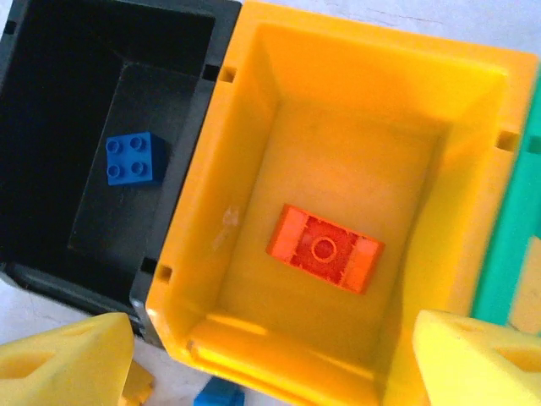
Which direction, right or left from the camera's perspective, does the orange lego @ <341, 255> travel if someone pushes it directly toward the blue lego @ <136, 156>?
left
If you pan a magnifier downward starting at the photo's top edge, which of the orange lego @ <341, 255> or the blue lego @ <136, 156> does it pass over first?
the blue lego
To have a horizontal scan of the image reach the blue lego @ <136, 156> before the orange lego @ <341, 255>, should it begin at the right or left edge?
left
